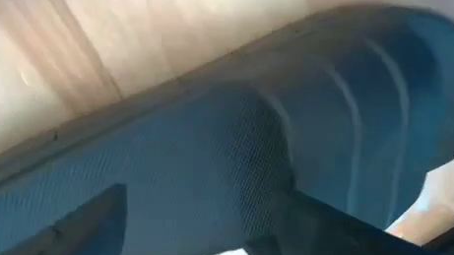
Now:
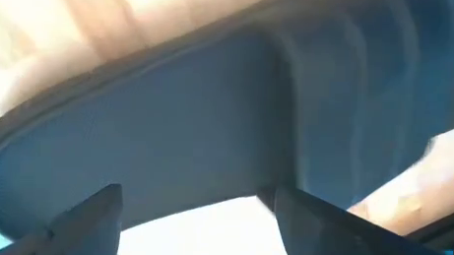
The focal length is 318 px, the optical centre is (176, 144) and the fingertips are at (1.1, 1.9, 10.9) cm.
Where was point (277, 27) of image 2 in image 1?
[262, 82]
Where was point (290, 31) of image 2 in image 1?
[276, 87]
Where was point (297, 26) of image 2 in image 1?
[283, 81]
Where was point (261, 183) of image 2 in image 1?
[249, 236]
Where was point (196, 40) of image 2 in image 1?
[177, 94]
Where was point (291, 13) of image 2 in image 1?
[275, 67]
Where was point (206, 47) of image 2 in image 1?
[187, 102]
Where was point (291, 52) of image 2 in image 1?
[280, 107]
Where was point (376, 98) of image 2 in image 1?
[372, 155]
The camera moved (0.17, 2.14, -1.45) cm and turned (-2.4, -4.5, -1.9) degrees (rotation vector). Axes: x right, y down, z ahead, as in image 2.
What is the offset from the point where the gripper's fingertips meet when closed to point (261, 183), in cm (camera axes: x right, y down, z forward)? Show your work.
Same point in image 1: (249, 236)
Lens distortion: small
Corrected for the turn = (249, 236) rotated by (2.4, 4.5, 1.9) degrees = (272, 226)
Shift in y = 226 - 183 = 43 px
Pixels from centre = 226 - 144 = 82 px
Depth = (focal length × move down - pixels from centre × move ahead) / shift = (318 × 2.14 - 82 × (-1.45)) / 43 = (680.52 - (-118.9)) / 43 = 799.42 / 43 = 18.6 cm
Right of the camera = (x - centre x) × depth / focal length = (261 - 176) × 18.6 / 318 = 5.0 cm
Down from the camera = (y - centre y) × depth / focal length = (183 - 144) × 18.6 / 318 = 2.3 cm
From the fingertips = (right, down, depth) - fingertips = (5.0, 2.3, 18.6) - (1.1, 1.9, 10.9) = (3.9, 0.4, 7.7) cm
Would closing now pinch that exact spot? no
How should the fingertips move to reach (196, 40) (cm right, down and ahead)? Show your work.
Same point in image 1: (177, 94)
Lens distortion: small
Corrected for the turn = (177, 94) rotated by (2.4, 4.5, 1.9) degrees = (204, 81)
Shift in y = 81 - 40 = 41 px
Pixels from centre = 81 - 144 = -63 px
Depth = (focal length × move down - pixels from centre × move ahead) / shift = (318 × 2.14 - (-63) × (-1.45)) / 41 = (680.52 - 91.35) / 41 = 589.17 / 41 = 14.4 cm
Right of the camera = (x - centre x) × depth / focal length = (196 - 176) × 14.4 / 318 = 0.9 cm
Down from the camera = (y - centre y) × depth / focal length = (40 - 144) × 14.4 / 318 = -4.7 cm
From the fingertips = (right, down, depth) - fingertips = (0.9, -4.7, 14.4) - (1.1, 1.9, 10.9) = (-0.2, -6.6, 3.5) cm
Would closing now pinch that exact spot? no
